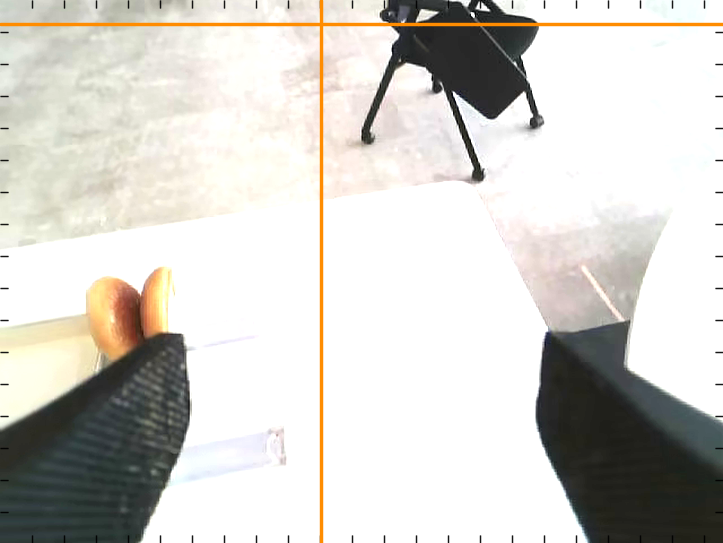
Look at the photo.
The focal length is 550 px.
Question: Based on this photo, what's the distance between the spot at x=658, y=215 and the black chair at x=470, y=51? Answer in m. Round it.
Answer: 0.9 m

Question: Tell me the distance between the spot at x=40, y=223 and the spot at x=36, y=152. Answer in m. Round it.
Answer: 0.5 m

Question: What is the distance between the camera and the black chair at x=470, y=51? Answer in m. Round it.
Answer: 1.7 m

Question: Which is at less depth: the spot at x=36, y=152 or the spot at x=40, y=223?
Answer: the spot at x=40, y=223

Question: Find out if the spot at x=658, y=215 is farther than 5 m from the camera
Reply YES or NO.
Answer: NO

